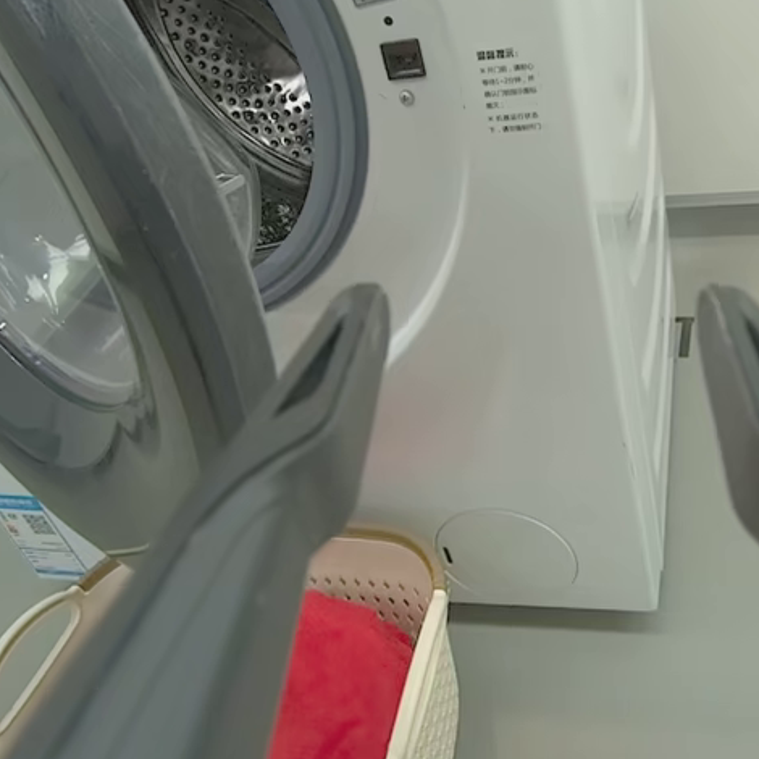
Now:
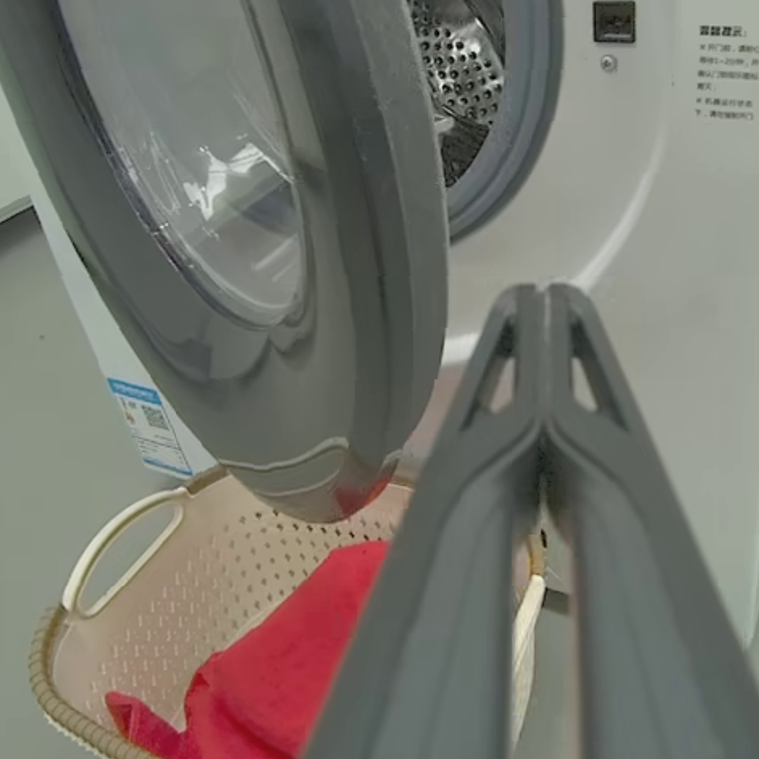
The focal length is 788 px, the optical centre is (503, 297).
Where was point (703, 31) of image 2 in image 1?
[480, 57]
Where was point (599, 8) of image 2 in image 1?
[387, 50]
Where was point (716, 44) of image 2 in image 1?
[493, 66]
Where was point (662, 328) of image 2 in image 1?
[510, 333]
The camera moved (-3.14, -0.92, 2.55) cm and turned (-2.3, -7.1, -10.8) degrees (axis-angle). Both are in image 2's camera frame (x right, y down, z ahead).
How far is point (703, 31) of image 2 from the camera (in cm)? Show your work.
Match in image 1: (480, 57)
Lens distortion: small
Corrected for the turn = (480, 57) rotated by (2.3, 7.1, 10.8) degrees = (627, 29)
Parallax in x = 627 − 703 = -76 px
Pixels from centre = 627 − 503 = 124 px
Depth = (focal length × move right − pixels from centre × move ahead) / parallax = (788 × (-3.14) − 124 × 2.55) / (-76) = (-2474.32 − 316.2) / (-76) = -2790.52 / (-76) = 36.7 cm
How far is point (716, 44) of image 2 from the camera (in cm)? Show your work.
Match in image 1: (493, 66)
Lens distortion: small
Corrected for the turn = (493, 66) rotated by (2.3, 7.1, 10.8) degrees = (639, 41)
Parallax in x = 639 − 716 = -77 px
Pixels from centre = 639 − 503 = 136 px
Depth = (focal length × move right − pixels from centre × move ahead) / parallax = (788 × (-3.14) − 136 × 2.55) / (-77) = (-2474.32 − 346.8) / (-77) = -2821.12 / (-77) = 36.6 cm
